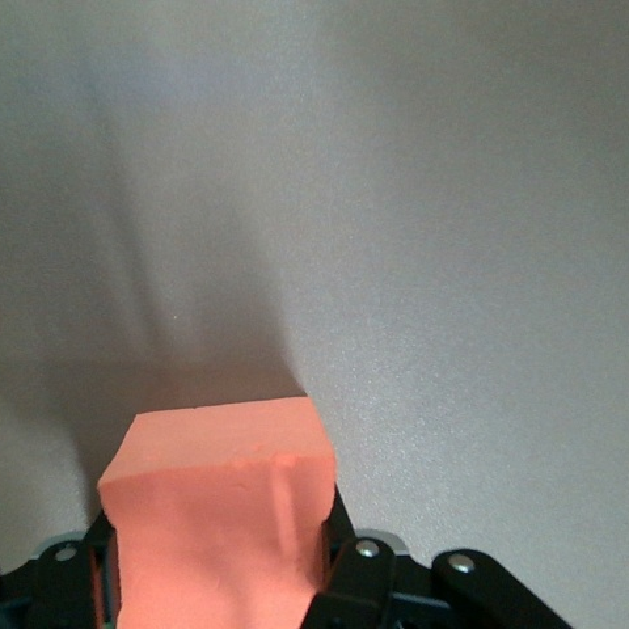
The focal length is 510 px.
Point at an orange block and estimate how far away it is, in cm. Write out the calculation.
Position in the image: (219, 492)
Opposite edges: (106, 513), (328, 513)
Size in the image = 328 - 106 = 222 px
True size: about 5.6 cm
Distance from the camera = focal length * true size / size in the image = 510 * 5.6 / 222 = 12.9 cm
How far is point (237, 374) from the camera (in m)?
0.184
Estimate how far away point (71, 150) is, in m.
0.172
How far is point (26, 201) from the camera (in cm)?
17.3
